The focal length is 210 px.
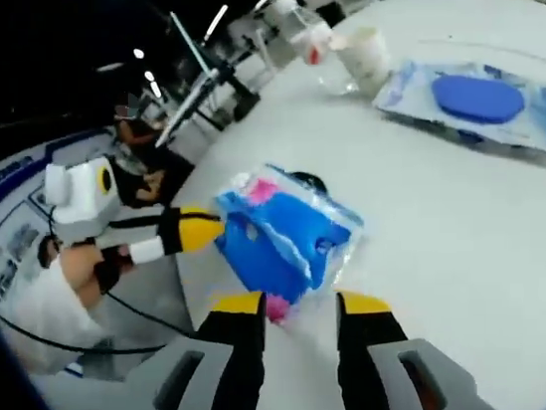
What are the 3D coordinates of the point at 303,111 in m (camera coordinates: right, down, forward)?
(0.048, -0.152, 0.319)

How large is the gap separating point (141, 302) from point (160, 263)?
10.8 cm

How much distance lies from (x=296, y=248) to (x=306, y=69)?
47.1 centimetres

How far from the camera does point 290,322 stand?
0.154 meters

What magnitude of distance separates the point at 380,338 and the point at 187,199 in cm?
49.3

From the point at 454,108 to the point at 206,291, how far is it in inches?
13.56

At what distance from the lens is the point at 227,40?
369.6 centimetres

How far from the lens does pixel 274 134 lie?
13.48 inches

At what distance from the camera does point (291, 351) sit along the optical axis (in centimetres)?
13.9

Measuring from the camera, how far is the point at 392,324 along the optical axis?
67 millimetres

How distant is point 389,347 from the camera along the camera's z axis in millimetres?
54

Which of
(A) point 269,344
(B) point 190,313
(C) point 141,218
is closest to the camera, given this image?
(A) point 269,344

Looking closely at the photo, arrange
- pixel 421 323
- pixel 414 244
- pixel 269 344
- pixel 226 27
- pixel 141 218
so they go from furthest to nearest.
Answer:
pixel 226 27 → pixel 141 218 → pixel 269 344 → pixel 414 244 → pixel 421 323

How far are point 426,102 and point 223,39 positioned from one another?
5.282m

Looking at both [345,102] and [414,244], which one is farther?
[345,102]

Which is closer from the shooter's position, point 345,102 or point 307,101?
point 345,102

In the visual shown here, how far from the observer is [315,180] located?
210 millimetres

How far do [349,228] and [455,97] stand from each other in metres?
0.169

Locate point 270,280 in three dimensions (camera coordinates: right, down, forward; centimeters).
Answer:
(-0.3, 5.8, 15.7)

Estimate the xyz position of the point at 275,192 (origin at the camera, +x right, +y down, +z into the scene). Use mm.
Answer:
(3, -11, 192)

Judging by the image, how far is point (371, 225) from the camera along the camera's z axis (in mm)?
151

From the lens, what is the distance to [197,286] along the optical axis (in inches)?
10.75

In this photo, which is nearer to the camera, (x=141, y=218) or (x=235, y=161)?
(x=141, y=218)
